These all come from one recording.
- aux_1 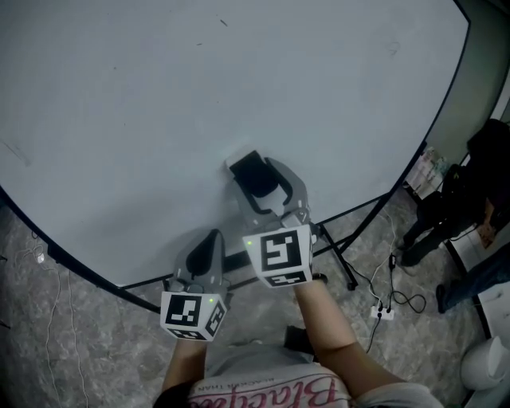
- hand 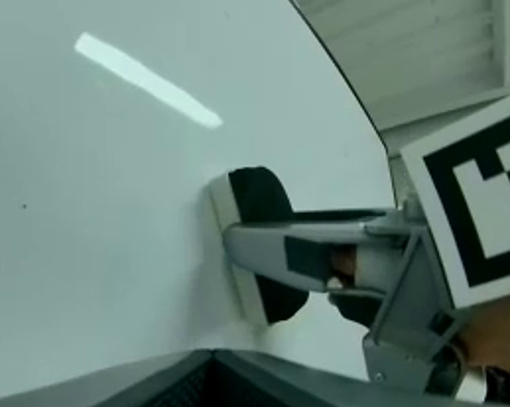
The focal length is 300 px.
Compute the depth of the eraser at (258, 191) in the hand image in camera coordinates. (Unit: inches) 8.3 inches
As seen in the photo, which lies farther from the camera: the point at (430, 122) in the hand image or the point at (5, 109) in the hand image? The point at (430, 122) in the hand image
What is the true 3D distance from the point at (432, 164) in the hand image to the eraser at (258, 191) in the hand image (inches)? 4.9 inches
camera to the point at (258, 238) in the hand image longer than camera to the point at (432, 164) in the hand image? Yes
